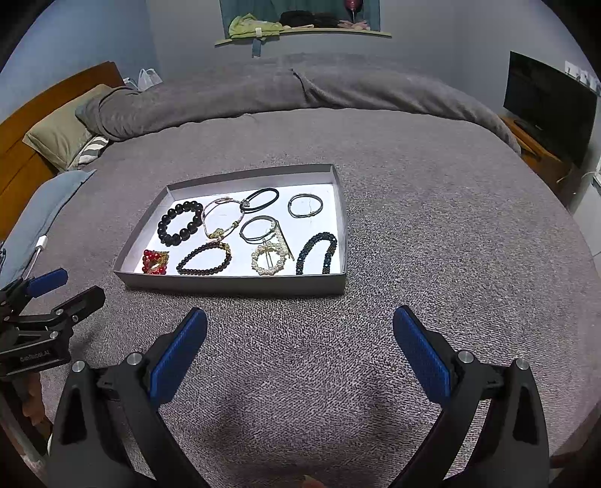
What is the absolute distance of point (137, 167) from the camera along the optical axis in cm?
50.9

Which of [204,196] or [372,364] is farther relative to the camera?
[204,196]

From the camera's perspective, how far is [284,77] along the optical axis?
605mm

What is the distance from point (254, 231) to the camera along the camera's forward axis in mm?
293

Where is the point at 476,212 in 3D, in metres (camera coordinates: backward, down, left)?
(-0.271, -0.051, -0.269)

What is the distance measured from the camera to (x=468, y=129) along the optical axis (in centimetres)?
48.9

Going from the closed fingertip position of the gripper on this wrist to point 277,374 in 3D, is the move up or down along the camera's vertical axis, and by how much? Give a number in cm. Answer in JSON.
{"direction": "down", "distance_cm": 7.1}

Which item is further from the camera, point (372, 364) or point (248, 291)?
point (248, 291)

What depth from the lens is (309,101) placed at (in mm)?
602

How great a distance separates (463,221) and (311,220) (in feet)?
0.711

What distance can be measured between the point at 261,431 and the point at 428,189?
37.8 centimetres

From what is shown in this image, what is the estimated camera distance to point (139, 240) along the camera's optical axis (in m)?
0.289

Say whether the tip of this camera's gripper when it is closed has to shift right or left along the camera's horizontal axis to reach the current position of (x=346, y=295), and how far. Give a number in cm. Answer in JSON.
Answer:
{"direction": "right", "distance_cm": 4.6}

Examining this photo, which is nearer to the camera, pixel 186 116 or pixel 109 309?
pixel 109 309

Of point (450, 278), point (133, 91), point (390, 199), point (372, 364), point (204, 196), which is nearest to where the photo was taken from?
point (372, 364)

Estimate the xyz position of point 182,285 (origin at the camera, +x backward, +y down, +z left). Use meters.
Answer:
(-0.226, 0.042, 0.124)

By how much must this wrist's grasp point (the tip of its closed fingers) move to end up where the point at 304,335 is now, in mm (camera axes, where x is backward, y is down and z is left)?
(-67, 43, -5)

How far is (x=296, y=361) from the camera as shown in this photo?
0.180 metres

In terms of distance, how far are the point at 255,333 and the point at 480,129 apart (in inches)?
32.69

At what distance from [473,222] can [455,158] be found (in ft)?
0.668

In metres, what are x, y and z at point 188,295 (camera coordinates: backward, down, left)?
(-0.237, 0.056, 0.124)

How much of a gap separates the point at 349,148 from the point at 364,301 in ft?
1.055

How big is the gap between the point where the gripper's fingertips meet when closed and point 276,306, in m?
0.096

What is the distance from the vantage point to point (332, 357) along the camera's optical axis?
17.8 cm

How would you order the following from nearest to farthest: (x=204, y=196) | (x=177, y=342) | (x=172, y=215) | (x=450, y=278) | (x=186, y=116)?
(x=177, y=342)
(x=450, y=278)
(x=172, y=215)
(x=204, y=196)
(x=186, y=116)

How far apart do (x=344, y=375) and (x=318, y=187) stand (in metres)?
0.257

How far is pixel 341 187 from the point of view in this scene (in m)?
0.280
